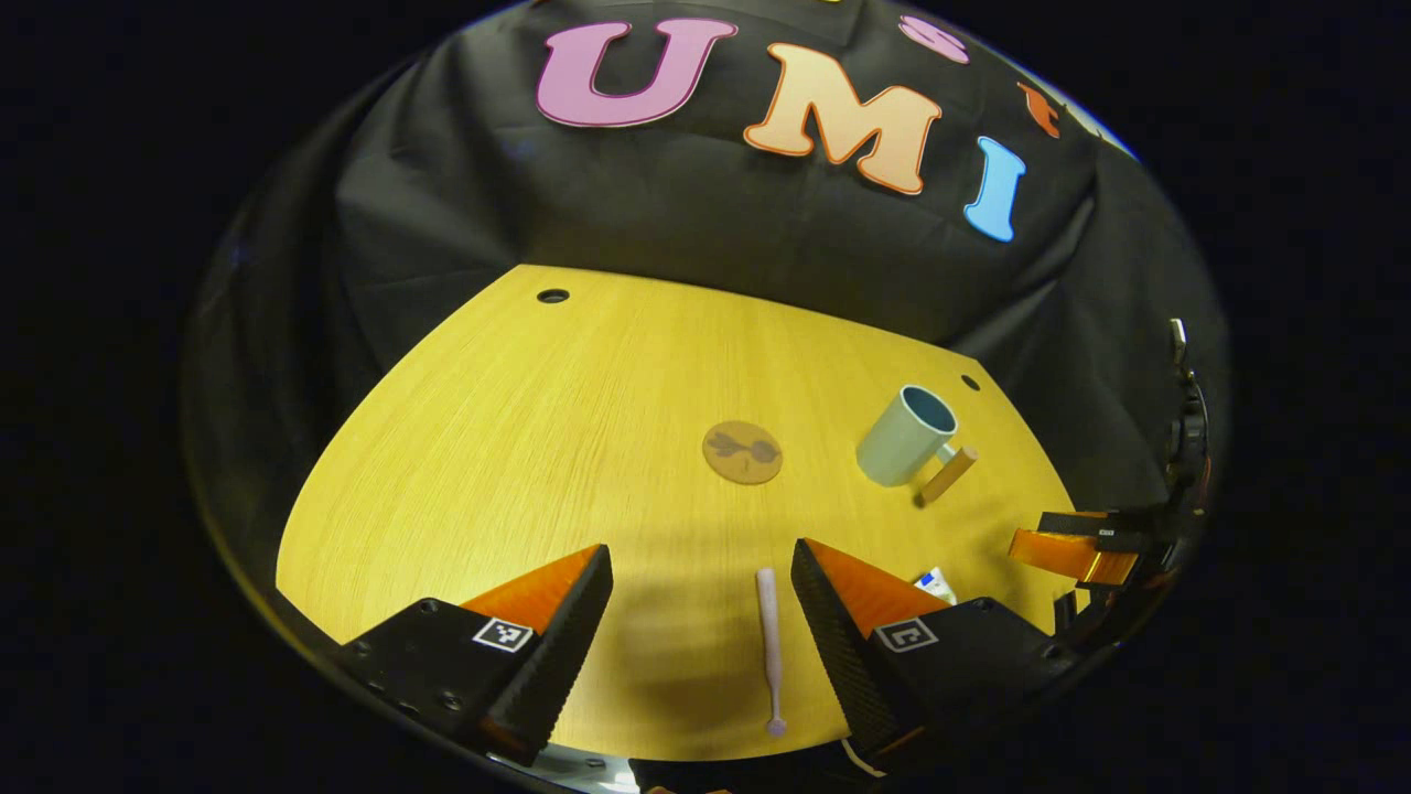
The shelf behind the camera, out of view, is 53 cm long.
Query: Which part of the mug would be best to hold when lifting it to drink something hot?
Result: Handle
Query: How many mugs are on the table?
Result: There is one mug on the table.
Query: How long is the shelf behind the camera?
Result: The shelf behind the camera is 53 cm long.
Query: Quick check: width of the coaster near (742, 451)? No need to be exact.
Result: 8 centimeters
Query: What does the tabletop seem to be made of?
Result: Wood
